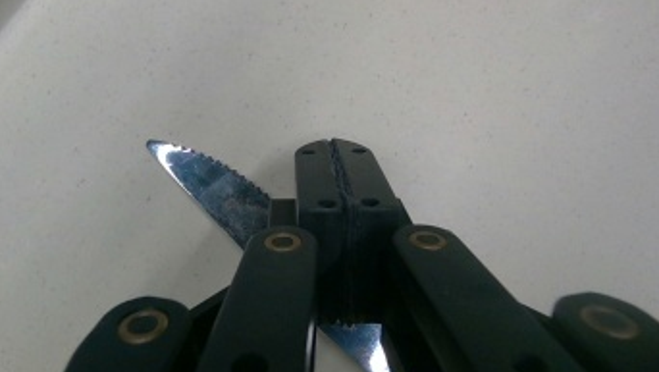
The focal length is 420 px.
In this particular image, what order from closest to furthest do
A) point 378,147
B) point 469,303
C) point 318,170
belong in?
point 469,303
point 318,170
point 378,147

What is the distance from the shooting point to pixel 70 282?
99 mm

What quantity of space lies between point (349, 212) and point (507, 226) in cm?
6.3

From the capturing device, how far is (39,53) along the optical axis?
10.5cm

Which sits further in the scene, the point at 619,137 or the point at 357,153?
the point at 619,137

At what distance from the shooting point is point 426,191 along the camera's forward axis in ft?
0.38

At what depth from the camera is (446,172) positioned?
0.12 m

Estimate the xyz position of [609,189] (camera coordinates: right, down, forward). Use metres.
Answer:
(0.080, 0.001, 0.125)

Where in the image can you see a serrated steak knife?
(210,186)

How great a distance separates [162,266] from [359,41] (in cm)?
8.1

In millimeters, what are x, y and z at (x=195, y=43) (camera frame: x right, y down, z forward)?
(-37, -39, 112)

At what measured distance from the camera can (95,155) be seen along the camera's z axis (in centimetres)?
10.4

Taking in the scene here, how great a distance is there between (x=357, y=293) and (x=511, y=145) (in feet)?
0.23

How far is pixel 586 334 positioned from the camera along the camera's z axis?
5.5 centimetres

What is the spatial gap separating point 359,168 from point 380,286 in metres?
0.03

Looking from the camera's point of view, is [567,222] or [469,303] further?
[567,222]

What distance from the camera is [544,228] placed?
12.1 cm

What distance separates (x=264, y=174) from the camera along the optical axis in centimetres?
11.1
